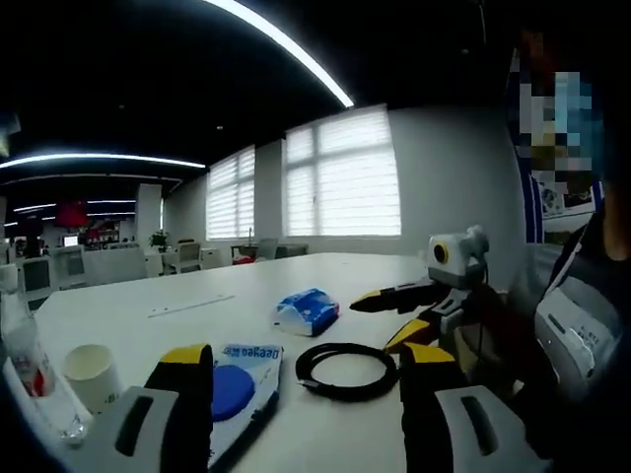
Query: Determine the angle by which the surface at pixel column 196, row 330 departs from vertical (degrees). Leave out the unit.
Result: 90
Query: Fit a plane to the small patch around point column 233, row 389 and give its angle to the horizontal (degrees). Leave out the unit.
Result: 1
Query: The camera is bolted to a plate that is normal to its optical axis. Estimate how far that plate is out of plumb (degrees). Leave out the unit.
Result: 1
